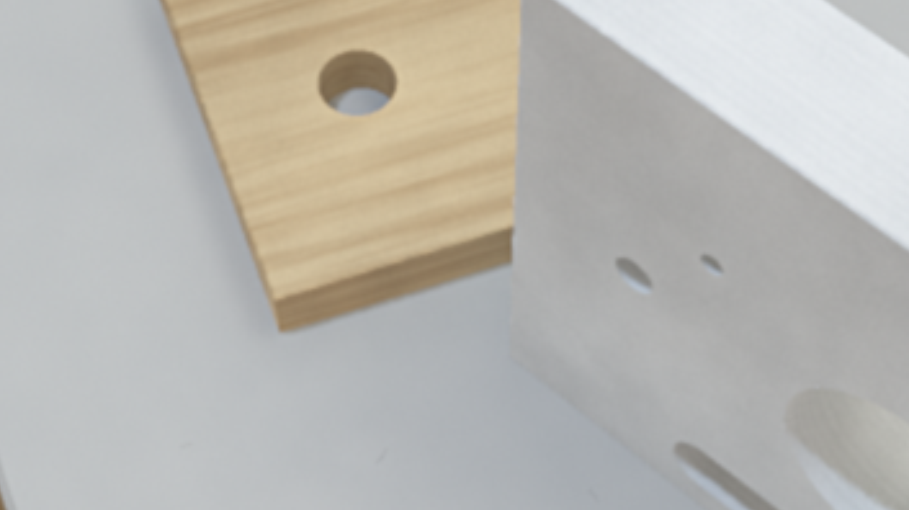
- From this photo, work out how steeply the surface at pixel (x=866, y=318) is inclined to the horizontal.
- roughly 90 deg
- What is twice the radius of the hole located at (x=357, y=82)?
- roughly 18 mm
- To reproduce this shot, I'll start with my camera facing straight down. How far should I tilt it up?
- roughly 30 deg
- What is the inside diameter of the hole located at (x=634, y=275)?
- roughly 9 mm
